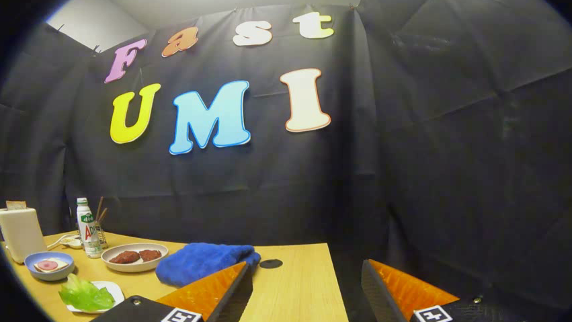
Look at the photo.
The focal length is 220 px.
In this image, the depth of the point at 368,70 is roughly 0.604 m.
Looking through the camera, the point at 173,219 is about 0.666 m away.
The range from the camera to the point at 293,192 is 0.637 m.
